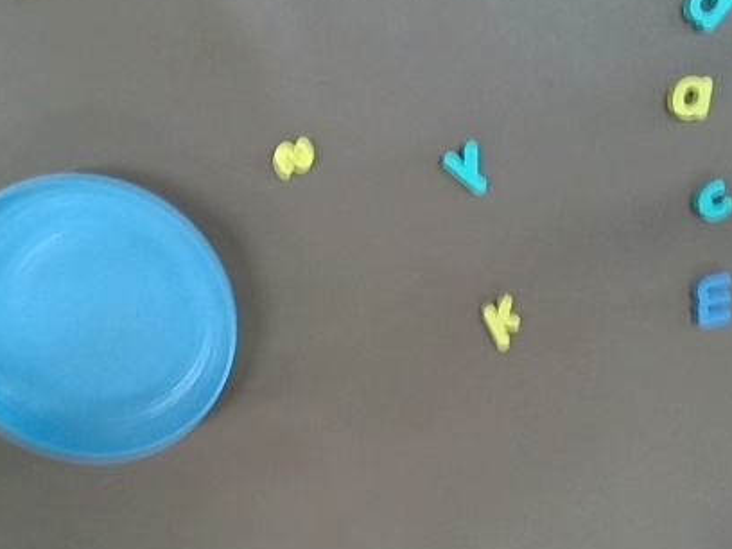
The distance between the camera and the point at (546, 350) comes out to 513 mm.
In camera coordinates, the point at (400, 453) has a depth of 522 mm.
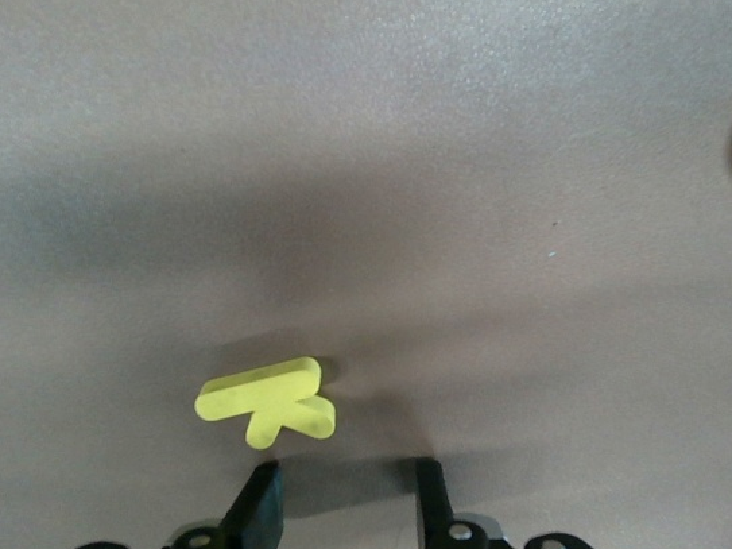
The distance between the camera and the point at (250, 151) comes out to 125 mm.
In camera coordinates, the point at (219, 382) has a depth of 141 mm.
